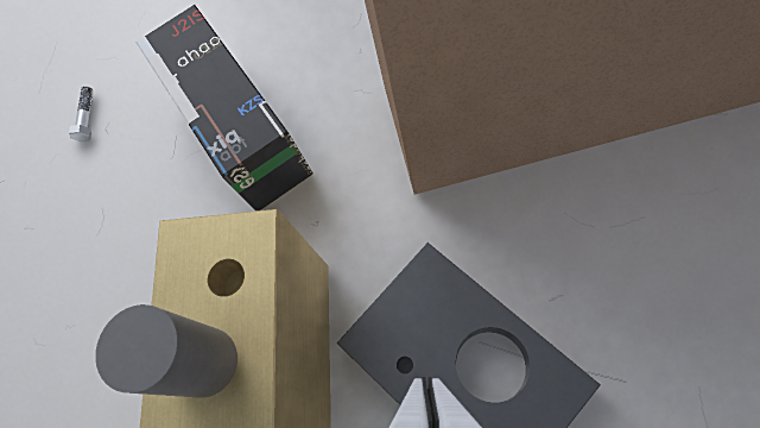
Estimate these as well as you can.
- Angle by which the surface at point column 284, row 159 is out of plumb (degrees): 0
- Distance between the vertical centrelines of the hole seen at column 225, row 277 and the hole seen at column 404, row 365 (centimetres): 5.5
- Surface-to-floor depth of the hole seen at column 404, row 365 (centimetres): 0.7
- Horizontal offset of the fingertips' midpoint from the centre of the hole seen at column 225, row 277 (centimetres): 7.1
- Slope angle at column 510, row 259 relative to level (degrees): 0
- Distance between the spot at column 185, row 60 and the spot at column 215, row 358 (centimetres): 14.8
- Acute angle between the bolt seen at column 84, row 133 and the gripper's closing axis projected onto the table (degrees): 87
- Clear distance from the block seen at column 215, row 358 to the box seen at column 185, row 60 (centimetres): 2.8
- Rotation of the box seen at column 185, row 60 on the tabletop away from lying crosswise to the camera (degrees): 55
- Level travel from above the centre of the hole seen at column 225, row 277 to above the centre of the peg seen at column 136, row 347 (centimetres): 2.6
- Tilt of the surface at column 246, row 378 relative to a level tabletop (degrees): 0
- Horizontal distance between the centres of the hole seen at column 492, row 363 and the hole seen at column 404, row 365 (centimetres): 3.3
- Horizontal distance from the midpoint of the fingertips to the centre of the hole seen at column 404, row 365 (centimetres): 1.8
